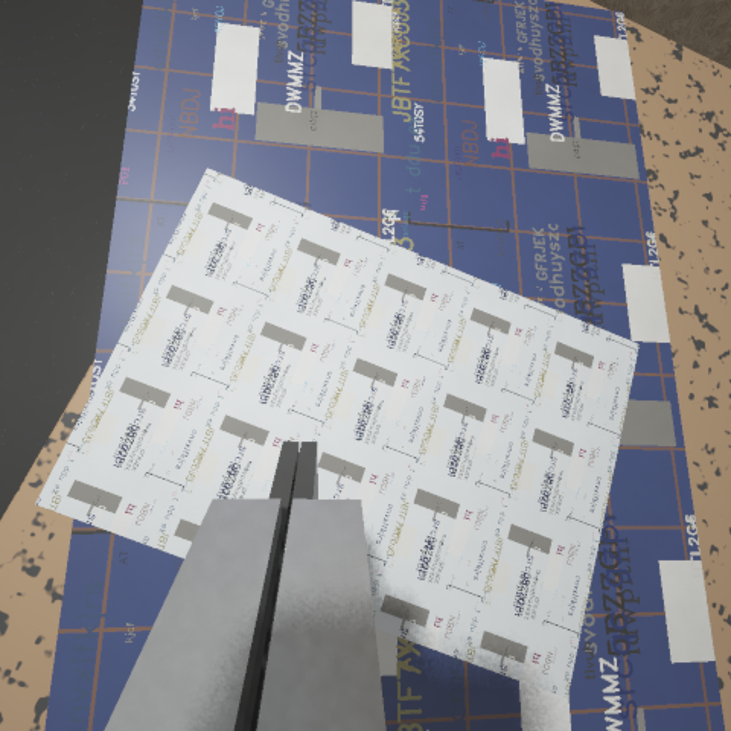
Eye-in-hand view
**Question:** Give the along-axis distance from the fingertip plane to the sheet of paper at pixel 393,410. (Unit: centimeters)
**Answer:** 9.6

**Question:** How far in the gripper's pointing direction does the spot at pixel 477,721 lie beyond the fingertips (centimeters)?
**Answer:** 2.5

**Question:** Suppose you drive the end effector forward by 2 centimeters. Would you still come up short of the spot at pixel 552,705? Return a boolean.
**Answer:** true

**Question:** Tell me how far into the scene the spot at pixel 468,649 sits, measured from the camera. (Unit: centimeters)
**Answer:** 20.3

**Question:** Looking at the image, is the spot at pixel 468,649 situated on the gripper's left or right?
**Answer:** right

**Question:** Give the lateral move that would center the gripper on the sheet of paper. (Unit: centimeters)
**Answer:** right 4.5

**Question:** how much left or right till im lined up with the spot at pixel 477,721
(Unit: centimeters)
**Answer:** right 8.6

